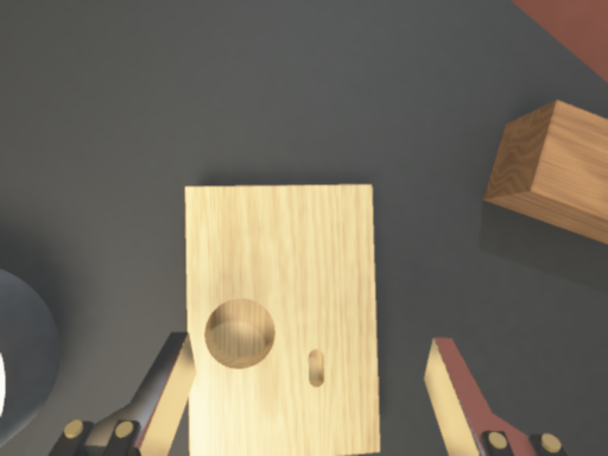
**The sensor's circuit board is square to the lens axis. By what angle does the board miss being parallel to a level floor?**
6°.

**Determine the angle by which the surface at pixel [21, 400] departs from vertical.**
2°.

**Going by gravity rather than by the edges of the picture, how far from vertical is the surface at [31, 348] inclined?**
2°.

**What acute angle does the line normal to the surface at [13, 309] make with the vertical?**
88°.

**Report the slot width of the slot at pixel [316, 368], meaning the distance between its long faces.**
0.8 cm.

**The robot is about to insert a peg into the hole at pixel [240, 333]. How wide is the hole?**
3.7 cm.

